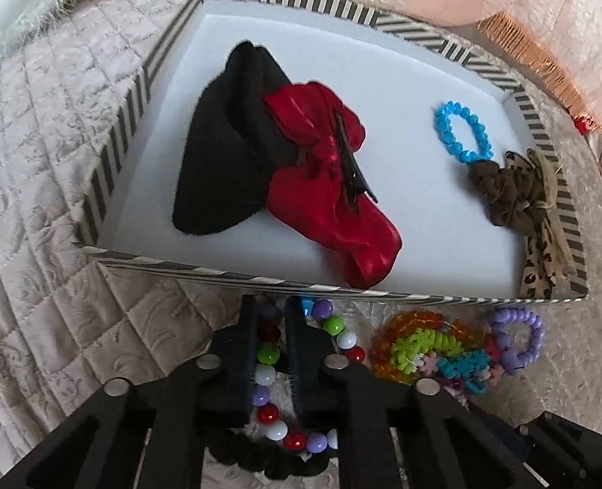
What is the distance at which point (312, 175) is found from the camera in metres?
0.114

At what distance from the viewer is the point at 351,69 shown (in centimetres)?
19.8

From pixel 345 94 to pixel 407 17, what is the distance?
0.233 meters

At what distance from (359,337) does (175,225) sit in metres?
0.101

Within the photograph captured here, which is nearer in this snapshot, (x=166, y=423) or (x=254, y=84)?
(x=166, y=423)

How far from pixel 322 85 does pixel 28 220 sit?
0.599ft

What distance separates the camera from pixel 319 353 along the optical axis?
0.287 ft

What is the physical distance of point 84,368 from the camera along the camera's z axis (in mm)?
104

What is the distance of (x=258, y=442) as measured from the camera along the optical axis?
0.106 metres

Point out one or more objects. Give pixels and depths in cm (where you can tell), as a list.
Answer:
- black scrunchie (268, 455): 10.3 cm
- multicoloured bead bracelet (268, 354)
- striped tray (118, 170): 11.7 cm

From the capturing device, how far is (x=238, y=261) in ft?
0.446

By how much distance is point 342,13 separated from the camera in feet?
0.632

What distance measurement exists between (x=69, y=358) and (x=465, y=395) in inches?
8.29

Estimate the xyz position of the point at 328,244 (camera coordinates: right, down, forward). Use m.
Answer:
(0.011, 0.000, 0.114)

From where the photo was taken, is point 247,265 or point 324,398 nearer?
point 324,398

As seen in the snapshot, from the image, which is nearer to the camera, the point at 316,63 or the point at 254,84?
the point at 254,84

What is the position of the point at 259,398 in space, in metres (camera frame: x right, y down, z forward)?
(-0.015, 0.062, 0.107)

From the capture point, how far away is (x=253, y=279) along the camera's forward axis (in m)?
0.102
